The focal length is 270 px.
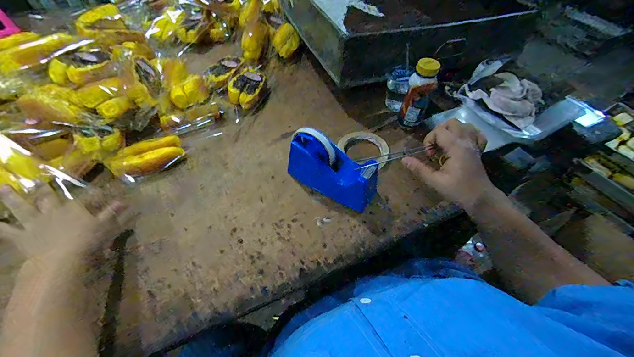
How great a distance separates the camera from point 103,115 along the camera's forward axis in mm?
479

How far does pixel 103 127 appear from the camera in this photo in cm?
47.7

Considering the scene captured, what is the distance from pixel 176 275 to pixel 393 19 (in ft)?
2.650

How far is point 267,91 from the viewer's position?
650 mm

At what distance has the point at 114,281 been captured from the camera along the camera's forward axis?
1.250ft

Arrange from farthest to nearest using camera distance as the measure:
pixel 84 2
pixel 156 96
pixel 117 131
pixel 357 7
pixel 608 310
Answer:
1. pixel 84 2
2. pixel 357 7
3. pixel 156 96
4. pixel 117 131
5. pixel 608 310

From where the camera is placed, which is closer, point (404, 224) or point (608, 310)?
point (608, 310)

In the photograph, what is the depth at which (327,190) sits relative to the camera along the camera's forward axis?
47.2cm

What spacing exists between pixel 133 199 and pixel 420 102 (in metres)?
0.563

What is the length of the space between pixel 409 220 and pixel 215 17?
2.648 feet

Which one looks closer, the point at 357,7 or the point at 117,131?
the point at 117,131

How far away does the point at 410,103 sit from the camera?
543 millimetres

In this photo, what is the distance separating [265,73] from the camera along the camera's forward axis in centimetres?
71.1

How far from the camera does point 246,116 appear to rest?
1.981 ft

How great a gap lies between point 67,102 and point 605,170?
3.071ft

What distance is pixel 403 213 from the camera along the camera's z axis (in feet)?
1.547

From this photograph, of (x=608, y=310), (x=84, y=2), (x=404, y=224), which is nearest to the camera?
(x=608, y=310)

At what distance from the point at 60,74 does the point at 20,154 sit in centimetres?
17.4

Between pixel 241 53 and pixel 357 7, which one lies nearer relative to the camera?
pixel 241 53

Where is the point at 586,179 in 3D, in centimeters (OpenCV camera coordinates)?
(47.2, 0.1, 47.1)

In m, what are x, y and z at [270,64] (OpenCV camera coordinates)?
(-0.124, -0.307, 0.726)

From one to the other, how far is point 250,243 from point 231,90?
368mm

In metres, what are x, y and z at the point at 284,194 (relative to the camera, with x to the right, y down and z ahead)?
(-0.059, 0.029, 0.485)
